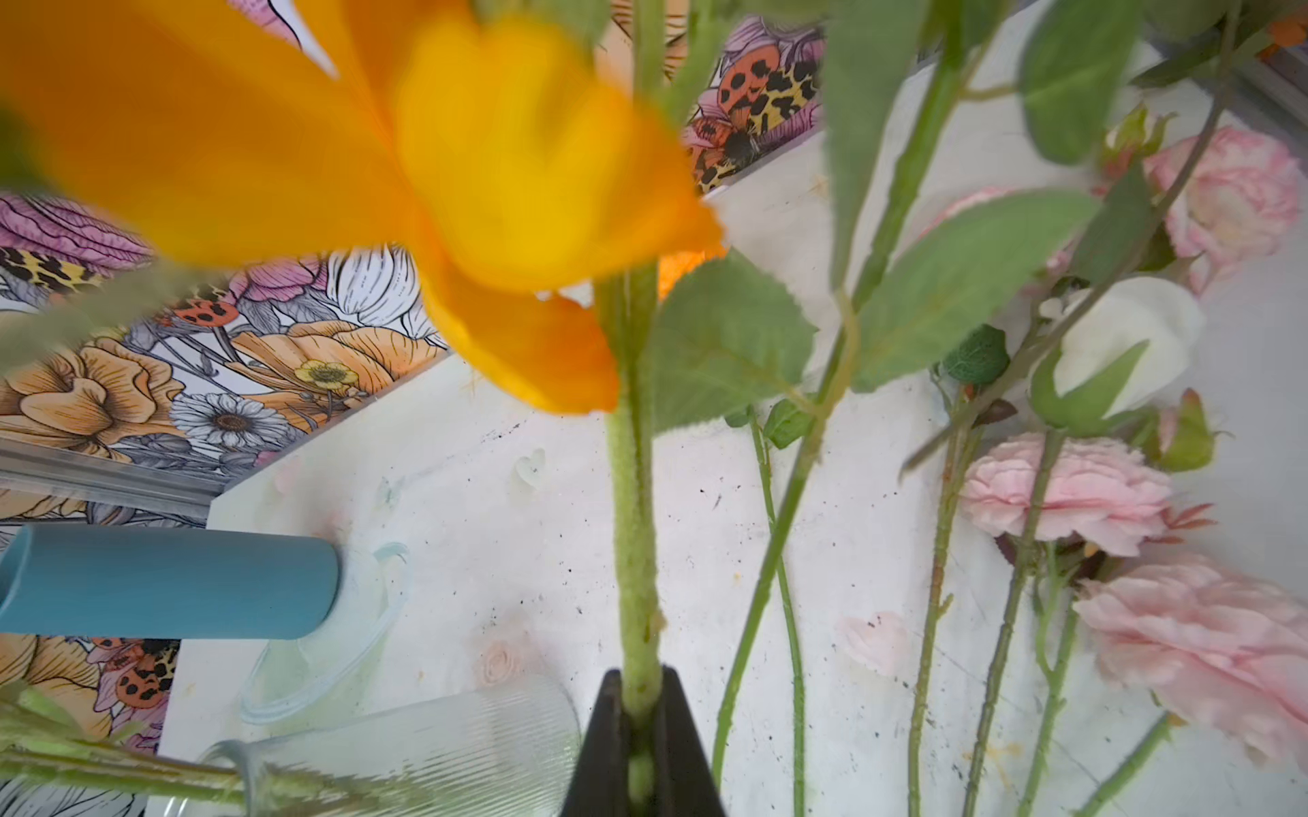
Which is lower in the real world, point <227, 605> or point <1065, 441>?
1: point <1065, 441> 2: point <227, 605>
1
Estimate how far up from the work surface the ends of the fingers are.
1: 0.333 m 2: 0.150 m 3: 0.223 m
3
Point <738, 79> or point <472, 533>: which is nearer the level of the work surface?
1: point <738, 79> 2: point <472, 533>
2
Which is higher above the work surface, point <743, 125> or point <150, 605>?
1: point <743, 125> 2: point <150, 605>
2
